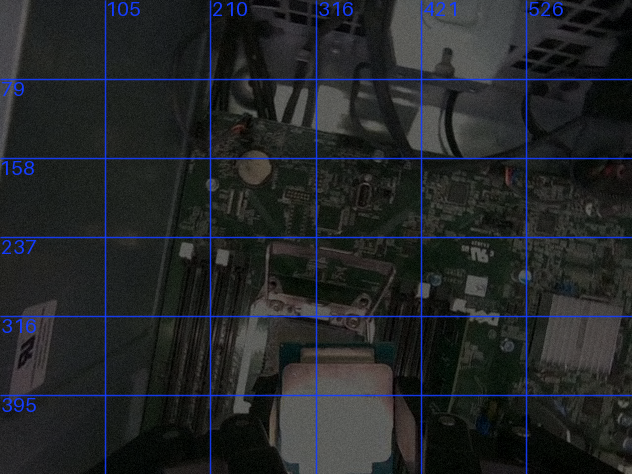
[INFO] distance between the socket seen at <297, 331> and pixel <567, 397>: 0.177 m
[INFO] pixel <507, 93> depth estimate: 0.254 m
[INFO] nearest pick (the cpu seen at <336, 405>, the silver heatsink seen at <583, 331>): the cpu
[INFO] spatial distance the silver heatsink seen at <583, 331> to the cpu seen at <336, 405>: 0.177 m
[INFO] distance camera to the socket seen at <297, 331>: 0.235 m
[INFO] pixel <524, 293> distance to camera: 0.239 m
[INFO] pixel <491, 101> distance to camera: 0.253 m
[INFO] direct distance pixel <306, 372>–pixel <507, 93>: 0.224 m
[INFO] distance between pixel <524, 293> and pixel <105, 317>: 0.233 m
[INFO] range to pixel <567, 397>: 0.245 m
